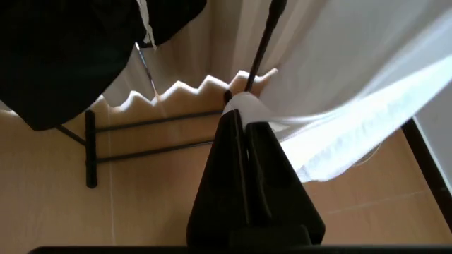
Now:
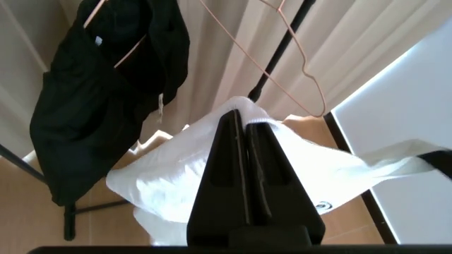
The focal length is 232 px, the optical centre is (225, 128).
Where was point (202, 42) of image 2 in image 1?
out of view
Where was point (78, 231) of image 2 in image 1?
[100, 180]
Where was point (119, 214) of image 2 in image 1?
[139, 166]
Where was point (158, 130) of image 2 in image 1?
[178, 81]
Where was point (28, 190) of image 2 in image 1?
[53, 139]
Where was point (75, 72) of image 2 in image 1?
out of view
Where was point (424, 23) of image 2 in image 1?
out of view
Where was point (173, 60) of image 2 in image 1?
out of view
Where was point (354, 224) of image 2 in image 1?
[404, 189]
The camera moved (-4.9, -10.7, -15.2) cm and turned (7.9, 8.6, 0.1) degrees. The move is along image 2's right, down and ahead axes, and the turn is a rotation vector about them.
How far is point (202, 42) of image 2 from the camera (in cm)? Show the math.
Match in image 1: out of view, so can't triangulate
Depth ≈ 85.3 cm
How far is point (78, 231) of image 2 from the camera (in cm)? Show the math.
Match in image 1: (100, 180)
Lens distortion: small
Corrected for the turn = (100, 180) rotated by (-7.9, -8.6, -0.1) degrees = (44, 223)
Parallax in x = 44 - 78 = -34 px
Pixels from centre = 44 - 225 = -181 px
Depth = (focal length · move right - pixels from centre · move ahead) / parallax = (232 · (-4.9) - (-181) · (-15.2)) / (-34) = (-1136.8 - 2751.2) / (-34) = -3888 / (-34) = 114.4 cm
